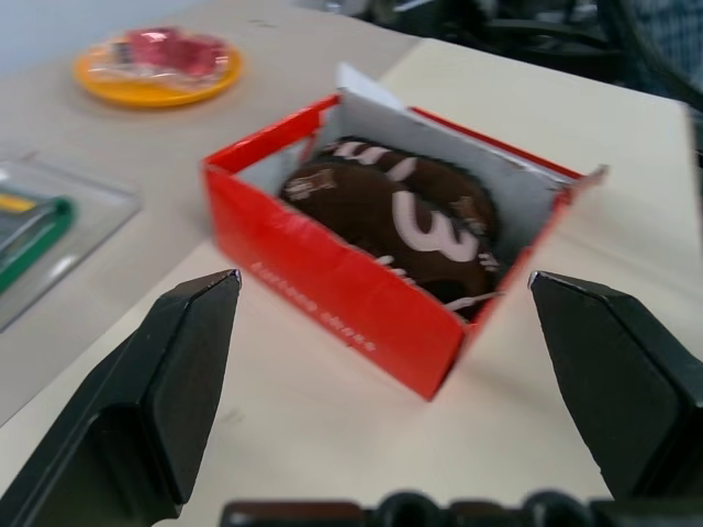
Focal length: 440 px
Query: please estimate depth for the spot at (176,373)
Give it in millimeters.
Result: That's 67 mm.
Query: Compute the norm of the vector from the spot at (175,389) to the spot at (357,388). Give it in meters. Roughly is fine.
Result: Approximately 0.21 m.
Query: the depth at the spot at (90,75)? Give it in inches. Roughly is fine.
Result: Depth: 18 in.
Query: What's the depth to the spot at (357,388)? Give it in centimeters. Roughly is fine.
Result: It's roughly 26 cm from the lens.
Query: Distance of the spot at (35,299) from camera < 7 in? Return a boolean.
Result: False
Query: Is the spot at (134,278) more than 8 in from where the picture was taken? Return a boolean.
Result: True
